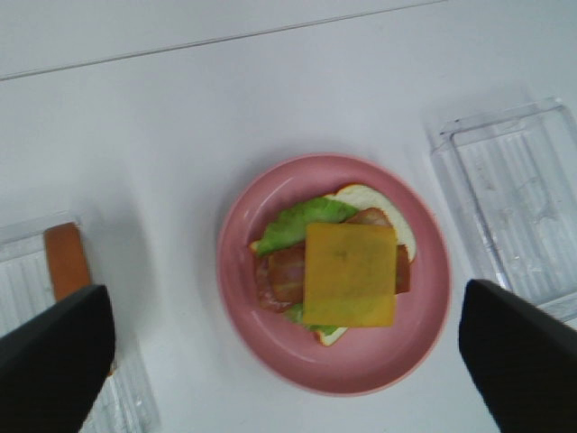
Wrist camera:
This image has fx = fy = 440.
What are the coordinates, in m, of the cheese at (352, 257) in a camera-centered frame with axes x forward, y left, z up?
[0.382, -0.056, -0.052]
quick one: x, y, z of the green lettuce leaf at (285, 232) from the camera in m? axes x forward, y left, z up.
[0.385, 0.001, -0.031]
